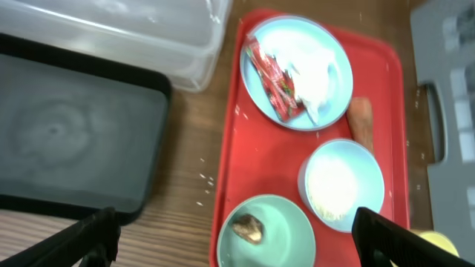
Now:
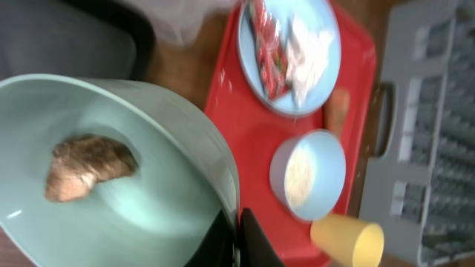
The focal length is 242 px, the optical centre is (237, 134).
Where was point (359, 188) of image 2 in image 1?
[424, 202]
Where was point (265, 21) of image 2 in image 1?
[264, 59]
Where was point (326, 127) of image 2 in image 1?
[353, 136]
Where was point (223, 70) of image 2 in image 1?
[236, 106]
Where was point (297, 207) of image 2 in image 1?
[337, 221]
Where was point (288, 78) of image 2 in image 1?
[297, 100]
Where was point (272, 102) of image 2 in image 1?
[285, 124]
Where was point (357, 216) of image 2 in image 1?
hidden
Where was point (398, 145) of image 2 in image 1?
[458, 145]
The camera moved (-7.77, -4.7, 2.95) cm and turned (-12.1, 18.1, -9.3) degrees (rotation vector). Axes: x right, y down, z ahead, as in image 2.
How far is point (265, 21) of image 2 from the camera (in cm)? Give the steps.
In image 1: (264, 59)
Lens distortion: small
Corrected for the turn = (264, 59) rotated by (12.1, -18.1, 9.3) degrees = (203, -3)
Disparity in x = 203 - 265 = -62 px
Pixels from centre = 203 - 237 = -34 px
Depth = (focal length * move right - pixels from centre * move ahead) / disparity = (242 * (-7.77) - (-34) * 2.95) / (-62) = (-1880.34 - (-100.3)) / (-62) = -1780.04 / (-62) = 28.7 cm
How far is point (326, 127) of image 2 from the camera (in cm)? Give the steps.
In image 1: (353, 136)
Lens distortion: small
Corrected for the turn = (353, 136) rotated by (12.1, -18.1, 9.3) degrees = (272, 98)
Disparity in x = 272 - 326 = -54 px
Pixels from centre = 272 - 237 = 35 px
Depth = (focal length * move right - pixels from centre * move ahead) / disparity = (242 * (-7.77) - 35 * 2.95) / (-54) = (-1880.34 - 103.25) / (-54) = -1983.59 / (-54) = 36.7 cm
